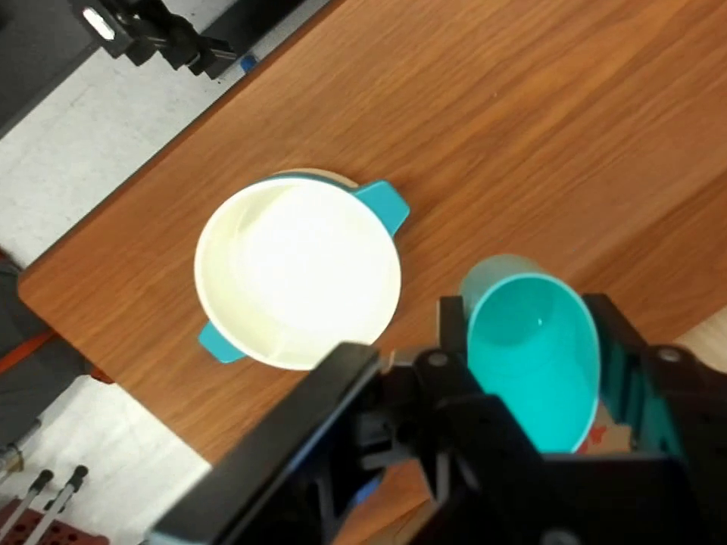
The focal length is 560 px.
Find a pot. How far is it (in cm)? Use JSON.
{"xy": [301, 273], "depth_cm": 40.1}
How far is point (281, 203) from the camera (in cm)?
38.3
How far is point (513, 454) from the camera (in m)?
0.088
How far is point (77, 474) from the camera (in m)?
1.303
